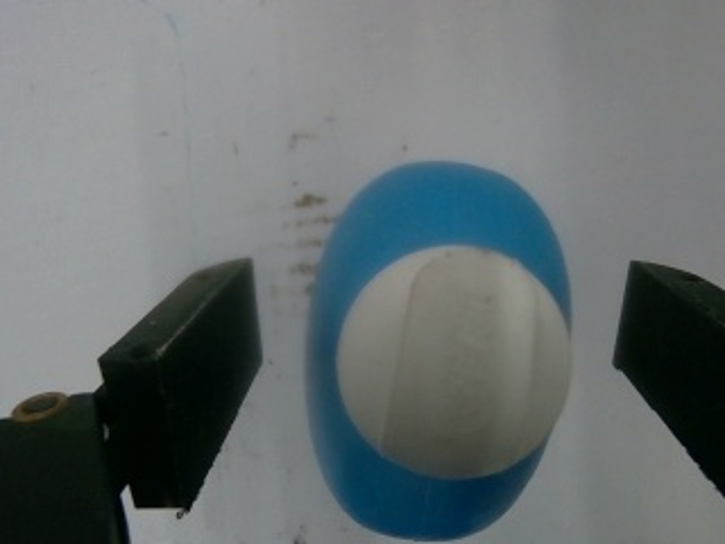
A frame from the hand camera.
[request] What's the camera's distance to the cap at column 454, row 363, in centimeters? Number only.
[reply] 5.9
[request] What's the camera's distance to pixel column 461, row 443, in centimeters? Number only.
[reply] 6.4
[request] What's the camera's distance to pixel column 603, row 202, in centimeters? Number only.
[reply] 24.5
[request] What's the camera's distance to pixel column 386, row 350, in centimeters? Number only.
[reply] 6.2
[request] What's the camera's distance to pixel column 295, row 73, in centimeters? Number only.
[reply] 25.7
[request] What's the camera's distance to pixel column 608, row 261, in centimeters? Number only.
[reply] 24.5
